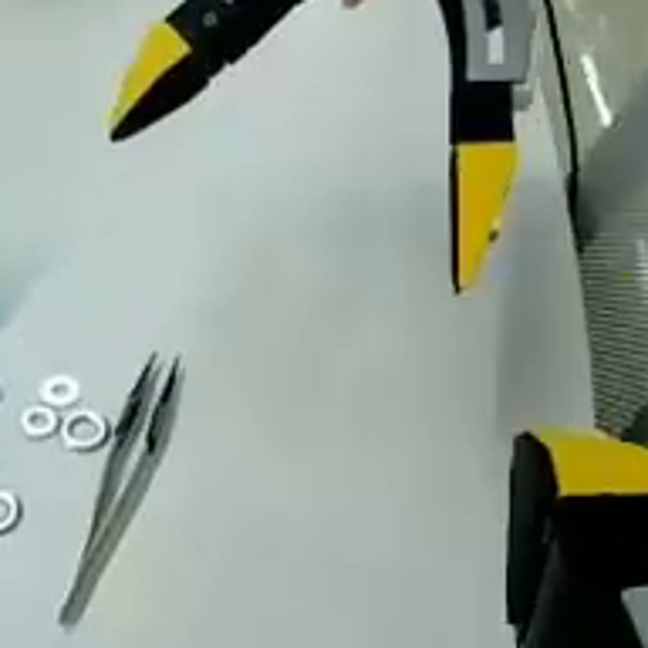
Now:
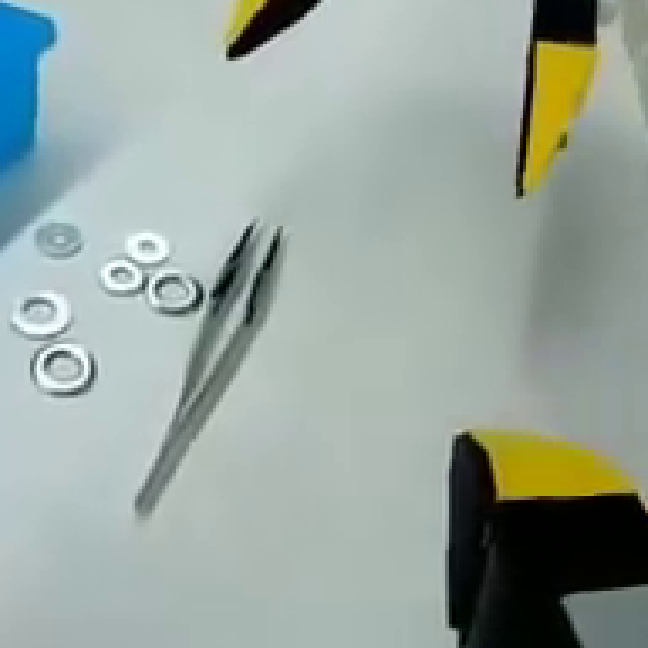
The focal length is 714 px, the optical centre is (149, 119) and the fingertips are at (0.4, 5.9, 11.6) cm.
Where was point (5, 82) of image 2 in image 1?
out of view
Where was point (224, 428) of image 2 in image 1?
[136, 547]
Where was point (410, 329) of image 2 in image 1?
[311, 438]
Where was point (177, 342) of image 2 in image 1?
[88, 477]
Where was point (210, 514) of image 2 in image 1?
[126, 625]
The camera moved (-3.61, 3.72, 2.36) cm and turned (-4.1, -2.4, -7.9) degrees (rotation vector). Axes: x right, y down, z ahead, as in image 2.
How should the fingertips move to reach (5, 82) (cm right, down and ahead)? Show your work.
Match in image 1: out of view, so can't triangulate
Depth ≈ 25.6 cm
Right of the camera = (x − centre x) × depth / focal length = (5 − 149) × 25.6 / 714 = -5.2 cm
Down from the camera = (y − centre y) × depth / focal length = (82 − 119) × 25.6 / 714 = -1.3 cm
From the fingertips = (right, down, depth) − fingertips = (-5.2, -1.3, 25.6) − (0.4, 5.9, 11.6) = (-5.6, -7.2, 14.0) cm
Would closing now pinch that exact spot? no
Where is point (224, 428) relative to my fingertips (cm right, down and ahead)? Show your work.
Match in image 1: (136, 547)
Lens distortion: too large to triangulate
Depth ≈ 19.0 cm
Right of the camera ≈ 2.1 cm
Down from the camera ≈ 8.9 cm
From the fingertips = (right, down, depth) − fingertips = (2.1, 8.9, 19.0) − (0.4, 5.9, 11.6) = (1.7, 3.0, 7.4) cm
Would closing now pinch that exact spot? no
